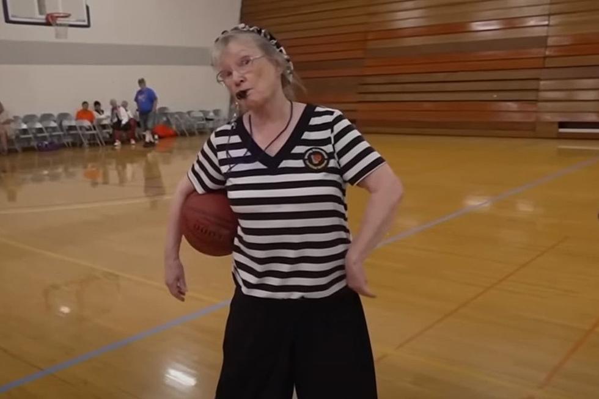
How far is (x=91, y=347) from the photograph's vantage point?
3.52m

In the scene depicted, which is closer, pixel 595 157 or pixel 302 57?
pixel 595 157

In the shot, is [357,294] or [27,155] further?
[27,155]

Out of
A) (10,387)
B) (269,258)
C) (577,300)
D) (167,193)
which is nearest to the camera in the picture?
(269,258)

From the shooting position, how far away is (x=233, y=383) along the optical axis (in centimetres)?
203

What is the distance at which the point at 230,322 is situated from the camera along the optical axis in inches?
80.9

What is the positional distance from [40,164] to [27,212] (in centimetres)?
539

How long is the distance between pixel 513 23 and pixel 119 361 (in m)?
13.4

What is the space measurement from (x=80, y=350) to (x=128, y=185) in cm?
600

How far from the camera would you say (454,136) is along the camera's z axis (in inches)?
593

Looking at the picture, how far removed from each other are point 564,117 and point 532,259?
990cm

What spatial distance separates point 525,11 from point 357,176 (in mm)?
13933

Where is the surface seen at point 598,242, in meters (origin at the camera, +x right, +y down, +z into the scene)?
(2.53, 0.36, 5.26)

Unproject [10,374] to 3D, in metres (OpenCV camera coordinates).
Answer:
(-1.50, 0.91, 3.22)

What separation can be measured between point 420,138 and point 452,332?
11.8 metres

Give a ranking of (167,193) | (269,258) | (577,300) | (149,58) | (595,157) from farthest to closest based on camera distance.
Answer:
1. (149,58)
2. (595,157)
3. (167,193)
4. (577,300)
5. (269,258)

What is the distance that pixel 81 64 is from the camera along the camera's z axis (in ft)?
52.4

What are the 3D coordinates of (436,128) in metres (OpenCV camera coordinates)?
(3.44, -1.80, 15.62)

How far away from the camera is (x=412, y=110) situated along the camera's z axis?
16.0 metres

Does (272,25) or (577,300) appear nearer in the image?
(577,300)

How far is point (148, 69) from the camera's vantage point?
688 inches

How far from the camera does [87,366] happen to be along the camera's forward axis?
10.7ft

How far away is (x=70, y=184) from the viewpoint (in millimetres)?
9508
